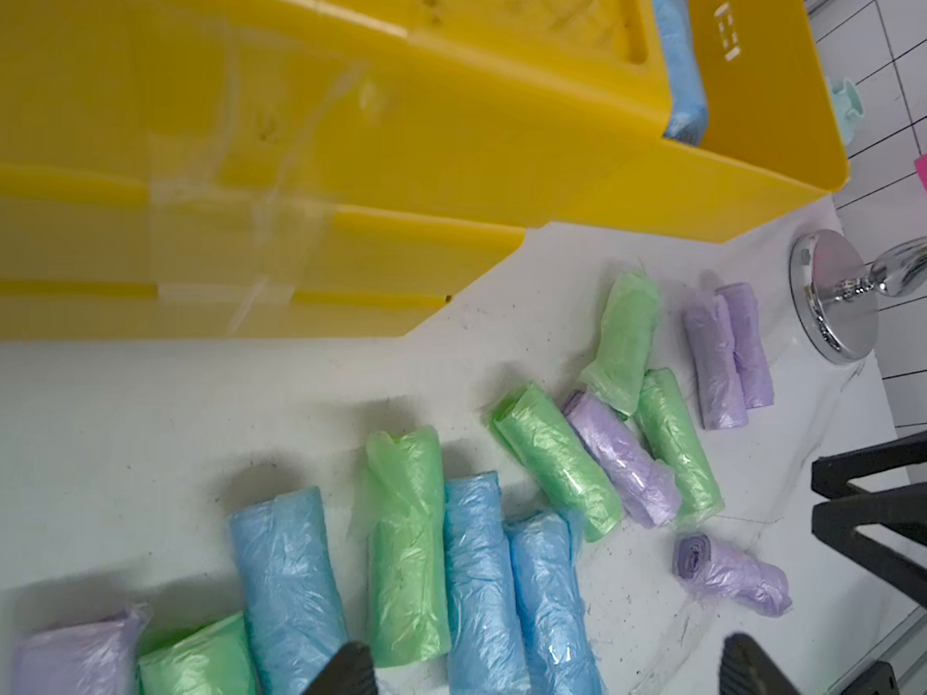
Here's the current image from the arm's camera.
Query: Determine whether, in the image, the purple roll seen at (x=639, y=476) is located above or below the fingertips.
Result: above
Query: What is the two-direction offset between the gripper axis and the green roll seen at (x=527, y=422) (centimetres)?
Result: left: 0.3 cm and down: 9.6 cm
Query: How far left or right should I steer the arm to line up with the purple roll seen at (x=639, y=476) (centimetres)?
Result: right: 7.3 cm
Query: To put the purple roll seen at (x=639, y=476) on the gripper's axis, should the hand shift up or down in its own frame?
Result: down
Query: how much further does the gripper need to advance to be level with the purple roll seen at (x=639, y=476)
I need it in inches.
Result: ~9.2 in
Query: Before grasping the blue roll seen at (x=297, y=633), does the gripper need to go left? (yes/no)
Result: yes
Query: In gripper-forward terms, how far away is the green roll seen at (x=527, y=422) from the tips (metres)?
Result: ~0.213 m
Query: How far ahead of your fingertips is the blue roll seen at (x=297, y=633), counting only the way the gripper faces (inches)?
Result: ~3.8 in
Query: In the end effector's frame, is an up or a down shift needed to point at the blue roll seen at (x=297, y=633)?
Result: down
